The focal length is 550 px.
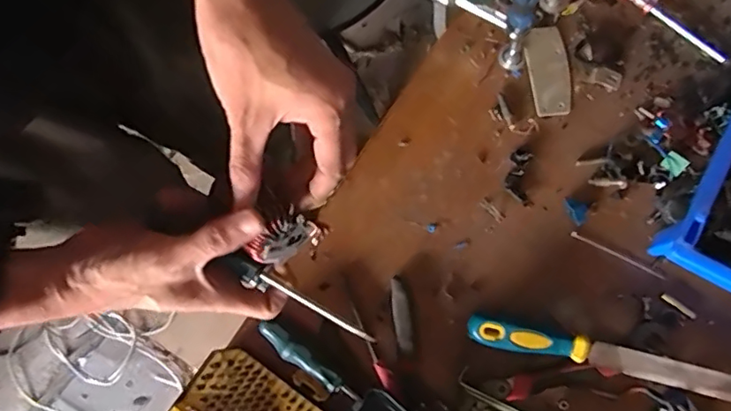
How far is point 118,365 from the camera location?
129.1 cm

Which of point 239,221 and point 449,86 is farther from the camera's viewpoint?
point 449,86

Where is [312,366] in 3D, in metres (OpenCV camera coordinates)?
(-0.048, 0.147, 0.507)

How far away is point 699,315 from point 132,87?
58.4 cm

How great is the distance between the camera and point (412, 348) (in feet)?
1.689

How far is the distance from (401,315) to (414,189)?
12.5cm

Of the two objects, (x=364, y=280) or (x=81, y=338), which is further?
(x=81, y=338)

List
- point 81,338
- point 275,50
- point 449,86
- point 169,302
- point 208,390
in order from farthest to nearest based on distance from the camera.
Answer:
point 81,338 → point 449,86 → point 208,390 → point 169,302 → point 275,50

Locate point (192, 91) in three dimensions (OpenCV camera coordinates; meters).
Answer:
(-0.192, -0.128, 0.634)

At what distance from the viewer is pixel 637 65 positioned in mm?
558

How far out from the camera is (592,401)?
48.5cm

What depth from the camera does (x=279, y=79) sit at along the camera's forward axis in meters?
0.320

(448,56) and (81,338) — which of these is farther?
(81,338)

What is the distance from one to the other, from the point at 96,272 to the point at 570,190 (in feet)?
1.362

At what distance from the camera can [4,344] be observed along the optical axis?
4.348 ft

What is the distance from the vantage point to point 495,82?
577 mm

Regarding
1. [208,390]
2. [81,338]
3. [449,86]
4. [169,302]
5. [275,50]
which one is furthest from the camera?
[81,338]

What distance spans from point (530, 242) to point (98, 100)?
1.404 ft

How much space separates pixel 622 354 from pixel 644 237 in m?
0.119

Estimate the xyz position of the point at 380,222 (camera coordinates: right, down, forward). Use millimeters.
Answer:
(16, 17, 548)

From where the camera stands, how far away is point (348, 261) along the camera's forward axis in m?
0.549

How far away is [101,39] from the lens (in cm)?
49.6

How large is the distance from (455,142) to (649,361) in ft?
0.913
